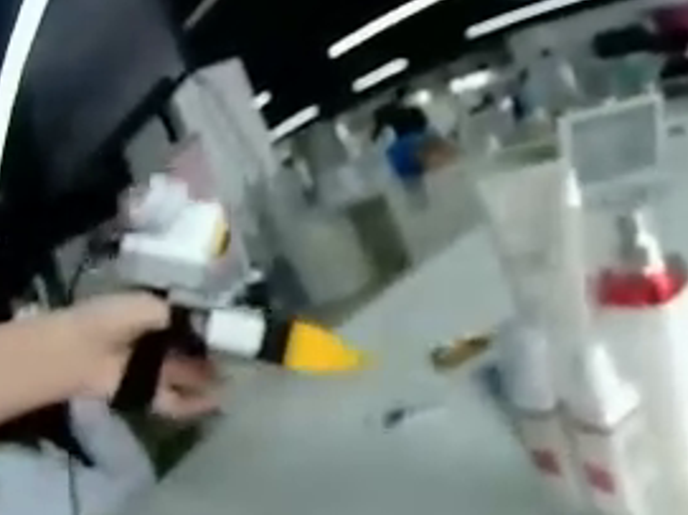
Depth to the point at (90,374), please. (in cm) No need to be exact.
32 centimeters.
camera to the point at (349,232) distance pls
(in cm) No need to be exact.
371 centimeters.
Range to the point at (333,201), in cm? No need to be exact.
379 centimeters.
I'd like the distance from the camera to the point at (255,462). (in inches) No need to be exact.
21 inches.
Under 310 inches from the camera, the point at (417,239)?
Yes.
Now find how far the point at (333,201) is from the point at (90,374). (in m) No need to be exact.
3.50 meters.
